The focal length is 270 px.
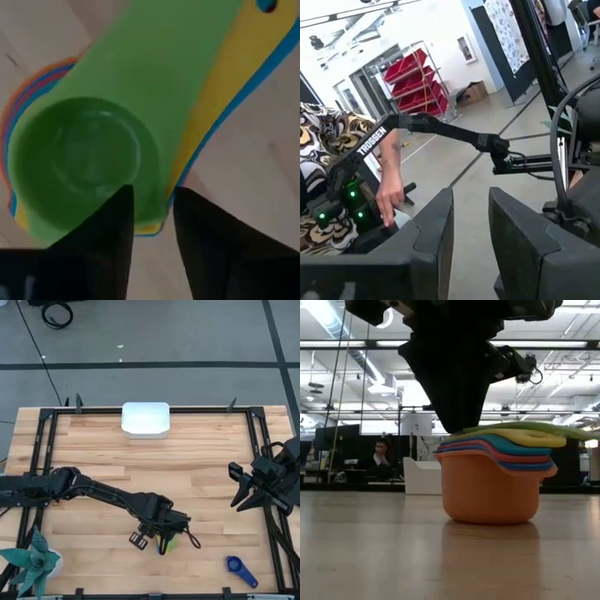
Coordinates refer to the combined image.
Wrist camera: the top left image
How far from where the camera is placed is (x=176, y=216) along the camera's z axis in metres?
0.103

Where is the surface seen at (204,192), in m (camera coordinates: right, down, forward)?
(0.036, 0.028, 0.182)

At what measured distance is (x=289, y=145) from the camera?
0.176 metres

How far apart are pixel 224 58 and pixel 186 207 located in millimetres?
57

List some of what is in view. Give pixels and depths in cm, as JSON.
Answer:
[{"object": "green cup", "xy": [83, 163], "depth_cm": 13.1}, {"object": "yellow handle", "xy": [257, 50], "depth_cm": 10.3}]

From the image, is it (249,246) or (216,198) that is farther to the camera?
(216,198)

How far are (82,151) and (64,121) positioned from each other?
17 millimetres

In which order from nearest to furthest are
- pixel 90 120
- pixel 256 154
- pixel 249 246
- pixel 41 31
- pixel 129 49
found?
pixel 249 246 < pixel 129 49 < pixel 90 120 < pixel 41 31 < pixel 256 154

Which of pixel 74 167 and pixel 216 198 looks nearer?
pixel 74 167

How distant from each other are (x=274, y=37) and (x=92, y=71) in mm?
69

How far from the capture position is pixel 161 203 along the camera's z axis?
11.3cm

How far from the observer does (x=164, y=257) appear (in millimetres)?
193

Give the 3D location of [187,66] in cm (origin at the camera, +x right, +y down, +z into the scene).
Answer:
(1.4, -3.1, 10.1)

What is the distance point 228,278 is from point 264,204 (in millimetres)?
137

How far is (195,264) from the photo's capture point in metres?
0.082

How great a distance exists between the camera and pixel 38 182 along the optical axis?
4.70 inches

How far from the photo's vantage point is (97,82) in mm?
101

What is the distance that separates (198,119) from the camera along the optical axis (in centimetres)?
10.7
